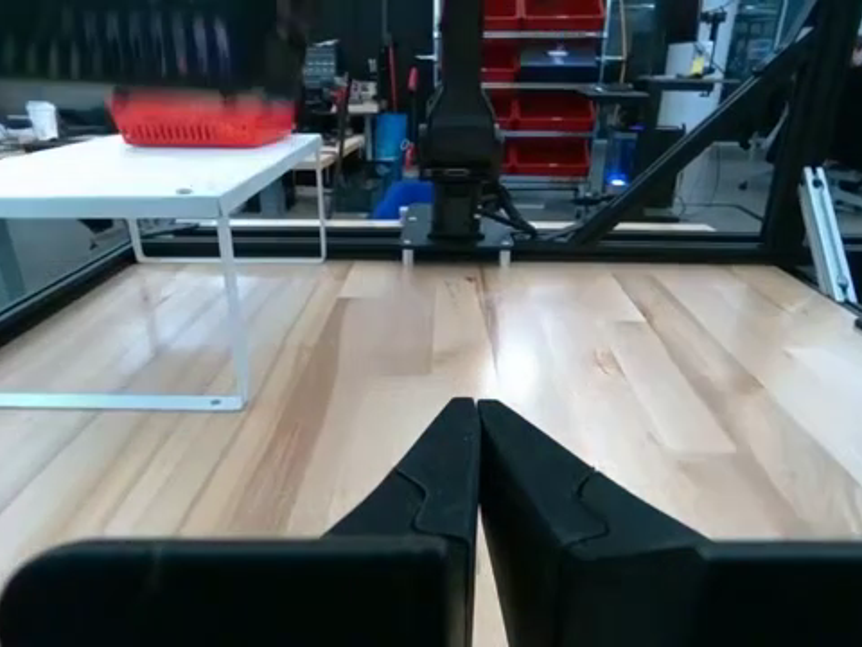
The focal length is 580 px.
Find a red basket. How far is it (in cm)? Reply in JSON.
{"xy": [175, 123], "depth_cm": 48.9}
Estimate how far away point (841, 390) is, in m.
0.40
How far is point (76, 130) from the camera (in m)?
2.24
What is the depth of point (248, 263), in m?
0.65
